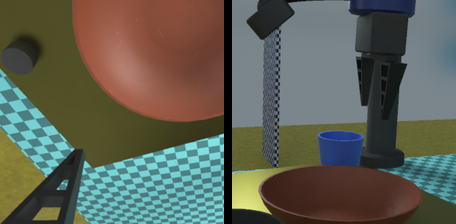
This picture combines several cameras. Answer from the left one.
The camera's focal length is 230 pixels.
Report the distance the cap lies ahead of the fingertips along the gripper's heading. [centimeters] Digits only. -> 12.4
Q: lateral offset of the cap from the end effector's fingertips. [centimeters] Digits only. Count left as positive. -> 12.7
